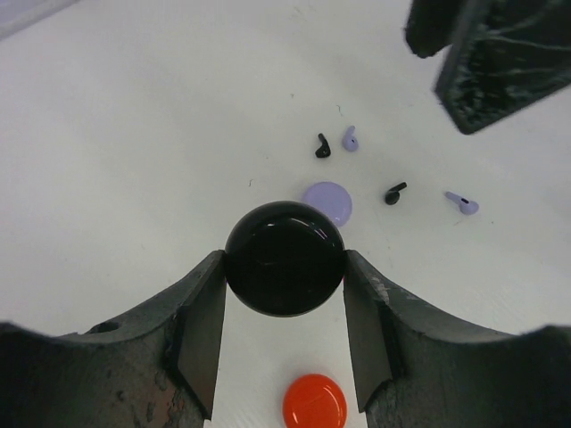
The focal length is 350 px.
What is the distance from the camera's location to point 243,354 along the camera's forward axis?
0.291 m

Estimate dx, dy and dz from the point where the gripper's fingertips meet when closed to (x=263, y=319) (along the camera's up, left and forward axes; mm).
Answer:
(-73, 21, 153)

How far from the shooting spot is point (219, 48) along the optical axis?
1.451ft

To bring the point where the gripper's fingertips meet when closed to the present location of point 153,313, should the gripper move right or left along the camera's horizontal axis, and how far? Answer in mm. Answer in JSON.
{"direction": "left", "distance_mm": 31}

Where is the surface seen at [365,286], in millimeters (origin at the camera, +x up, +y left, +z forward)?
(-22, -23, 107)

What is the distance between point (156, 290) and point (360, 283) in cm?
25.2

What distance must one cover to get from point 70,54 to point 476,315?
55.0 centimetres

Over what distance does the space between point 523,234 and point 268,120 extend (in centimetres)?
28.6

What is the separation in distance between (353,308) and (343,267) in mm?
18

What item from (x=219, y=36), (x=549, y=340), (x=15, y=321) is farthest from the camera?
(x=219, y=36)

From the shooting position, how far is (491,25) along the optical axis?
67mm

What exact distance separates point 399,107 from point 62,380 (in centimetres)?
41.3

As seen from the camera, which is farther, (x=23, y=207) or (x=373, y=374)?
(x=23, y=207)

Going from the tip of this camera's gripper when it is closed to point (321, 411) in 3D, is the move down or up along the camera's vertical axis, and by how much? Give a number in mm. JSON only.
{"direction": "down", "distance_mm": 128}

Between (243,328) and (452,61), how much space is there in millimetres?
272

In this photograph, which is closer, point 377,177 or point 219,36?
point 377,177

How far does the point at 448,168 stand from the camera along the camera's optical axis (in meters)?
0.364

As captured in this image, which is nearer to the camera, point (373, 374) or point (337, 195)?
point (373, 374)

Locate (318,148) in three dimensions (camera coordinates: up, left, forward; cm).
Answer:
(6.8, -3.0, 36.8)

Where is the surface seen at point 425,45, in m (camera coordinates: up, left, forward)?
(0.061, -0.048, 0.124)

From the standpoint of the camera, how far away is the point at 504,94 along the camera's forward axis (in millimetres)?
72

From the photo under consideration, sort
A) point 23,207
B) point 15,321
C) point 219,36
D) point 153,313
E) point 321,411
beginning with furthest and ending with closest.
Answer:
point 219,36 > point 23,207 > point 15,321 > point 321,411 > point 153,313

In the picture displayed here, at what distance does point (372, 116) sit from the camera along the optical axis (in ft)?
1.294

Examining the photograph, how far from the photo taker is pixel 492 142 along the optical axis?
379 millimetres

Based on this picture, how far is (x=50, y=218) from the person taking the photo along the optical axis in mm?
344

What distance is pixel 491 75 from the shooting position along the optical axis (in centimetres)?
7.1

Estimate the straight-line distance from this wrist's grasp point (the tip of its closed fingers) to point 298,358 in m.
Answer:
0.173
